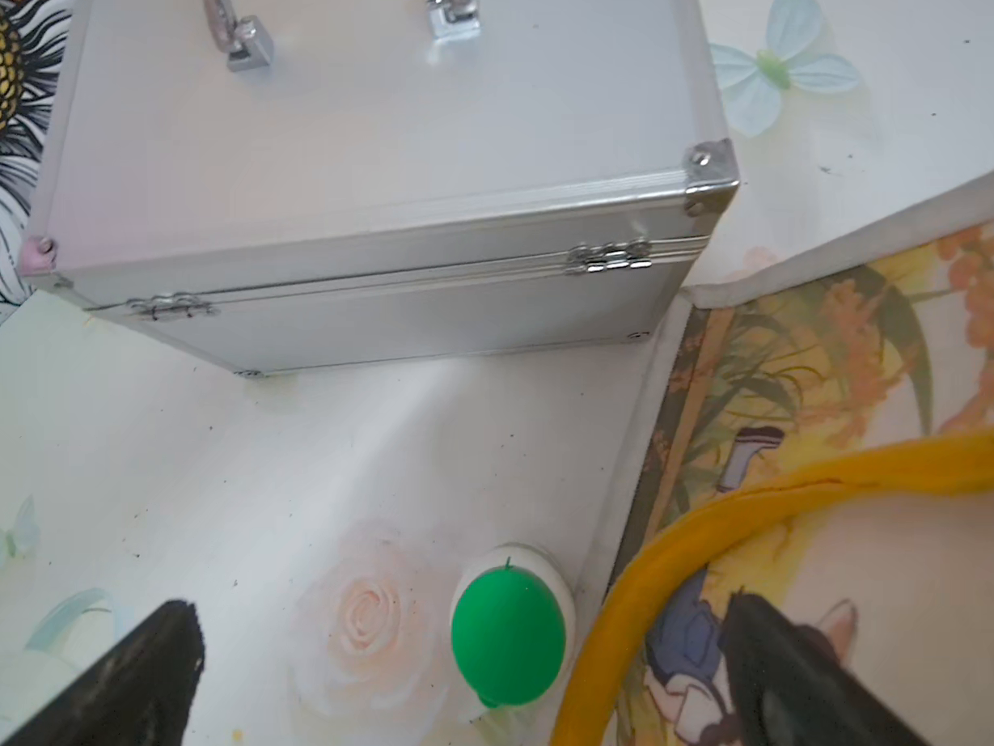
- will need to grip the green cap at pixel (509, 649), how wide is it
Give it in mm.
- 40 millimetres or so.
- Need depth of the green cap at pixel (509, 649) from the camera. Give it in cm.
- Roughly 19.0 centimetres from the viewpoint.
